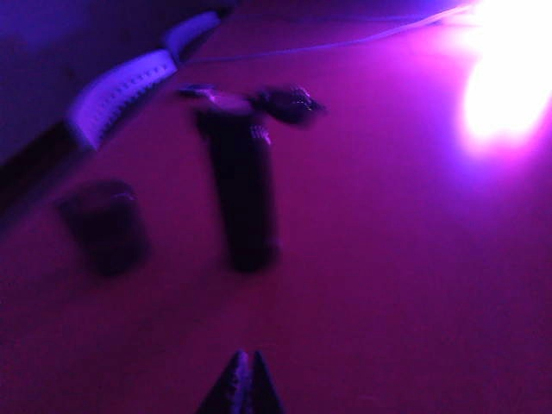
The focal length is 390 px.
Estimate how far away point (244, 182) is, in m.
0.398
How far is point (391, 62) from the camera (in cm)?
104.4
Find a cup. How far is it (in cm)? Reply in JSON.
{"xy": [108, 223], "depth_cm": 45.3}
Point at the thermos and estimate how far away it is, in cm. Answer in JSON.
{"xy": [243, 193], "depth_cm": 40.6}
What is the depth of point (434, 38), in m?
1.172
